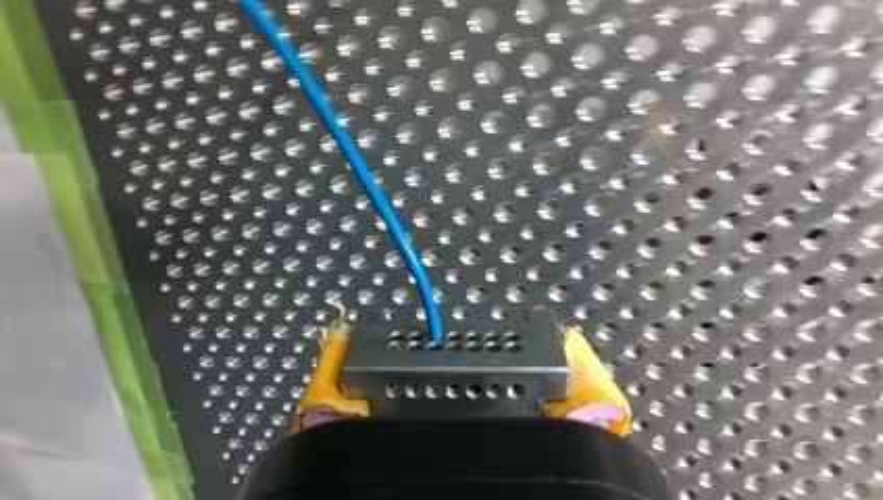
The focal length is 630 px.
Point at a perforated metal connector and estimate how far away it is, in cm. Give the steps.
Position in the image: (486, 373)
Edges: (342, 380), (566, 359)
Size in pixels = √((566 - 342)² + (380 - 359)²) = 225 px
Physical size ≈ 4.0 cm
Distance = focal length · physical size / size in pixels = 630 · 4.0 / 225 = 11.2 cm
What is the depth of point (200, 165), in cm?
32.7
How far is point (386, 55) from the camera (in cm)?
26.9
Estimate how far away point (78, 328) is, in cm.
41.4
